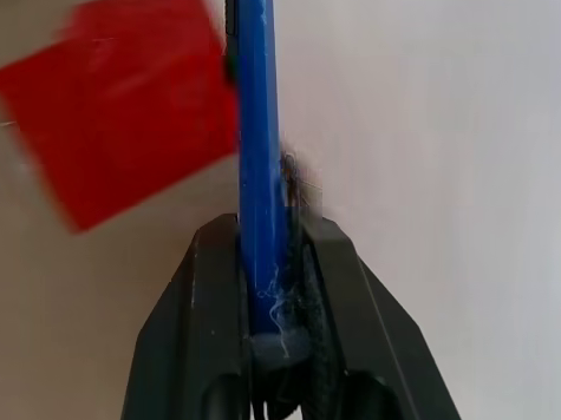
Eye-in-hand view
what depth is pixel (320,244) at Answer: about 7.6cm
Where along the depth axis is pixel (243,245), counting from the camera? Answer: about 7.4cm
For this image, is pixel (313,306) less than 10cm away from the camera? Answer: yep
What distance separates pixel (254,32) from the camera? Answer: about 7.6cm
Tell me the distance from the camera to pixel (246,315). Answer: about 6.7cm
